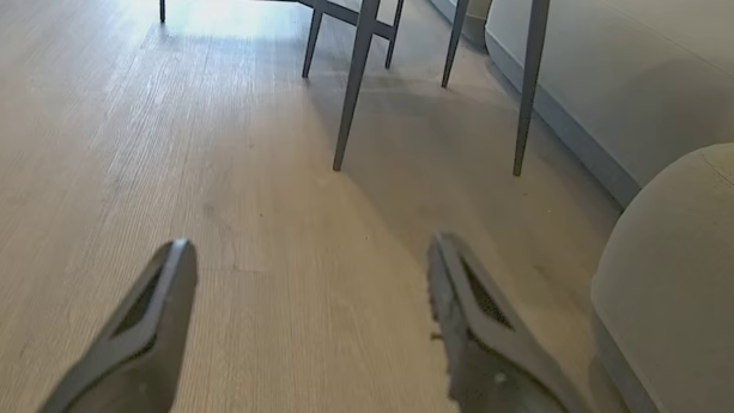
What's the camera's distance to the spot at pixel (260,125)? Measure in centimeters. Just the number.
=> 125.2
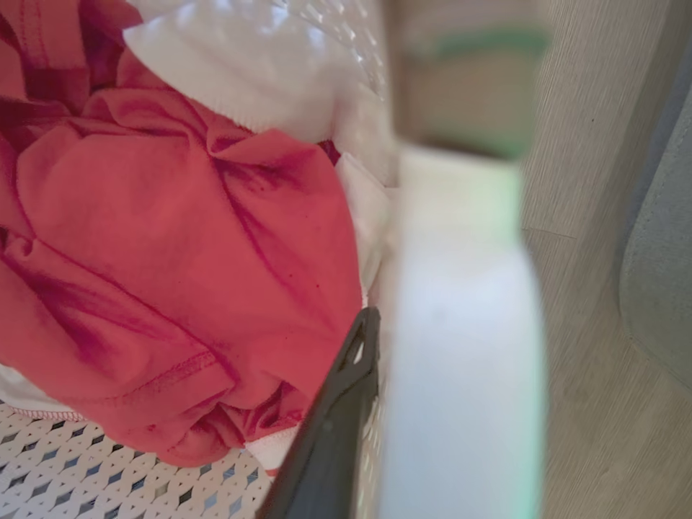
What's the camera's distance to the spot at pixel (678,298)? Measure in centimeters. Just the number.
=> 18.7
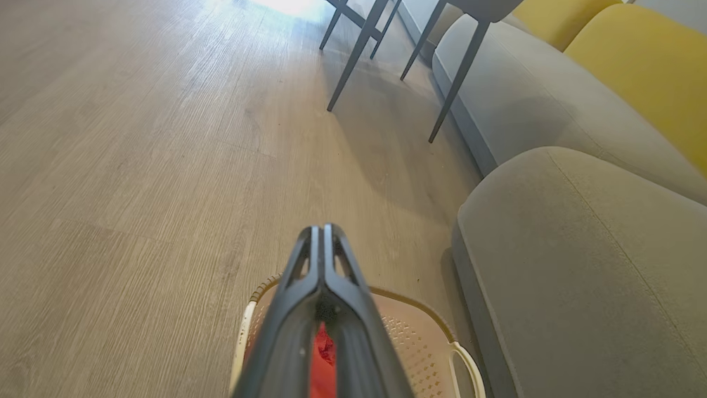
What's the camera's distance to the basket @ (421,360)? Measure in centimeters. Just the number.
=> 51.7
